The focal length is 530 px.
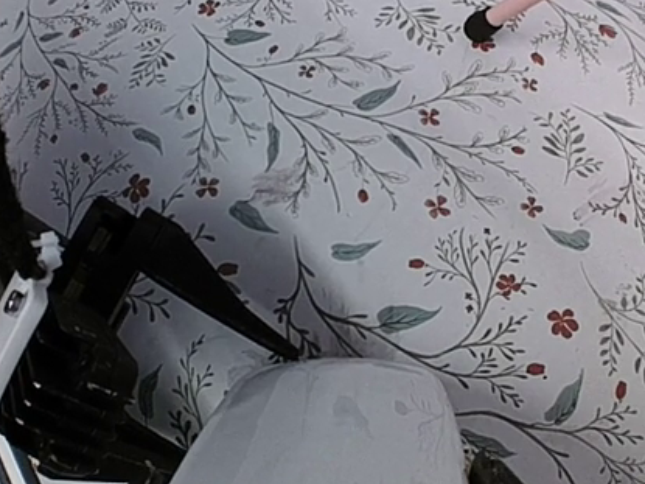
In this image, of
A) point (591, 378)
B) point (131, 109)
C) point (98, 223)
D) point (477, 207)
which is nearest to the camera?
point (98, 223)

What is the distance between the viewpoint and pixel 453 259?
0.902 feet

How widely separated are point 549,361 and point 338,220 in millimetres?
136

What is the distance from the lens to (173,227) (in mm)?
189

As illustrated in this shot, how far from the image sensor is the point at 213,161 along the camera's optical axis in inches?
12.33

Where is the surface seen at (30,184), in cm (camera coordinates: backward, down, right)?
(-31.9, -3.7, -19.7)

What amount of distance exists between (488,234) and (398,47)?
5.79 inches

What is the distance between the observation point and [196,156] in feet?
1.038

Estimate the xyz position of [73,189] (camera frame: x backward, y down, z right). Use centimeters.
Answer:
(-31.4, -3.3, -16.0)

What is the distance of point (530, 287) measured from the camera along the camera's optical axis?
26.4cm

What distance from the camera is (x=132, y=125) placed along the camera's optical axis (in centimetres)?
33.1

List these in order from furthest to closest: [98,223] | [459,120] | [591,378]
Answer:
[459,120], [591,378], [98,223]

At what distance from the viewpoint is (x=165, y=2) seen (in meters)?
0.384

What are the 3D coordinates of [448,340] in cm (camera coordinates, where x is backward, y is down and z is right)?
(-25.8, 4.9, 6.3)

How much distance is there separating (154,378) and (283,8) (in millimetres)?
273

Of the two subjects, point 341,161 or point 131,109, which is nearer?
point 341,161

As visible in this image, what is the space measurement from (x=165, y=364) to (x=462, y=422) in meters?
0.152

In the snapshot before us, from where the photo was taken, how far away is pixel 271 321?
0.269m

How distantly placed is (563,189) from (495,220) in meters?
0.049

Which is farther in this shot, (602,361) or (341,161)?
(341,161)

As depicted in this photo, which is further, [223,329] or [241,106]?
[241,106]

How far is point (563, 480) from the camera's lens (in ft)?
0.728

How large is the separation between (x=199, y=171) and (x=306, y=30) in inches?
5.19
